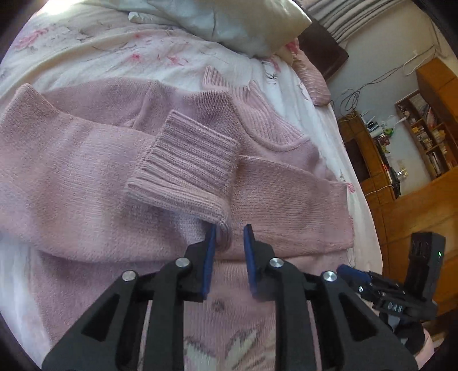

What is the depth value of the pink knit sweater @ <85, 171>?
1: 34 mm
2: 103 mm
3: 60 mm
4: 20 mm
2
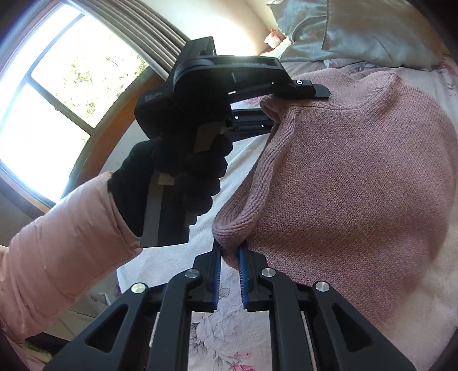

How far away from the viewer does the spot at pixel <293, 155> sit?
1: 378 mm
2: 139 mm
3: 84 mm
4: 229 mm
2
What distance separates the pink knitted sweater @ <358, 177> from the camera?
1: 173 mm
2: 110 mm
2
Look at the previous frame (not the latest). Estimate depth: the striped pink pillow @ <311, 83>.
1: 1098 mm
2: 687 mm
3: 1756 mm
2
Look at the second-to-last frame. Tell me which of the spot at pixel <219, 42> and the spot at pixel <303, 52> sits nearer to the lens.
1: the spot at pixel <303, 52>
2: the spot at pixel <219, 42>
2
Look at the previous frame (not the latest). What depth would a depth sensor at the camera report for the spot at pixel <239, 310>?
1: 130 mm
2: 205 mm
1
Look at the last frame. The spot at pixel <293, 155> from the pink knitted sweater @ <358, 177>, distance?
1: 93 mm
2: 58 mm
2
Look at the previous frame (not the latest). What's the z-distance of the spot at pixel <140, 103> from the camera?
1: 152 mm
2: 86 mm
1
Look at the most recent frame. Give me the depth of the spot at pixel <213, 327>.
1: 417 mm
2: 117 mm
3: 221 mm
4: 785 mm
3
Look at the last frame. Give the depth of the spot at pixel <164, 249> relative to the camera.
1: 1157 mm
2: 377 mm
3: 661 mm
2
